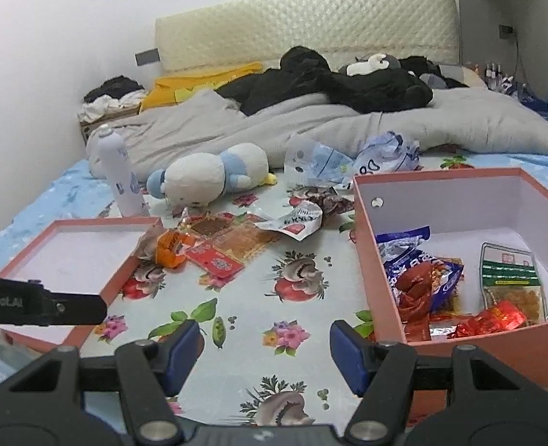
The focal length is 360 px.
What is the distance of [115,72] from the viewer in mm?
2113

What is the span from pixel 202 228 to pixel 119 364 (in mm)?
595

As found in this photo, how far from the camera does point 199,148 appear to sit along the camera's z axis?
2.871ft

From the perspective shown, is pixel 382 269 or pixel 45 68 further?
pixel 45 68

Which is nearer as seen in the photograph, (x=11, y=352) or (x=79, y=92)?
(x=11, y=352)

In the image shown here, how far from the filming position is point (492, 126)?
31.41 inches

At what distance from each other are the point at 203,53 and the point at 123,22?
641mm

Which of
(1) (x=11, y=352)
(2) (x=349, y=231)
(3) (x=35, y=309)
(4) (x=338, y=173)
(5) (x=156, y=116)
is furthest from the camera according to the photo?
(5) (x=156, y=116)

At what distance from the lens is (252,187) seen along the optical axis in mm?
780

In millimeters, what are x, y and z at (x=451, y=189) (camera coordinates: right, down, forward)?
(287, -56, 530)

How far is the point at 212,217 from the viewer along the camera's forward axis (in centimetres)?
68.7

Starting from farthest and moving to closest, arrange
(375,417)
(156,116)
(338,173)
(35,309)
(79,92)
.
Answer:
(79,92)
(156,116)
(338,173)
(35,309)
(375,417)

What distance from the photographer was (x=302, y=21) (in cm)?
181.6

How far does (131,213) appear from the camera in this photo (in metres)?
0.702

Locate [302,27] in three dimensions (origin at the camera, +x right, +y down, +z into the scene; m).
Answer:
(0.166, -1.117, 1.834)

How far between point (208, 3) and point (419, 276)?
2093 millimetres

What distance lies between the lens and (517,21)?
4.991ft

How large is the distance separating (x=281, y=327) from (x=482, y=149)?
2.369 feet

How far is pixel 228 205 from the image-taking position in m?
0.749

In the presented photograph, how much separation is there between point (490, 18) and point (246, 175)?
1994 millimetres

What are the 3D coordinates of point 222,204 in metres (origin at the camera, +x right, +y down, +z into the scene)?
(-0.109, -0.039, 0.758)

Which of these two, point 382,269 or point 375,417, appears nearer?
point 375,417

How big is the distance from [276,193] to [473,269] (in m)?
0.431
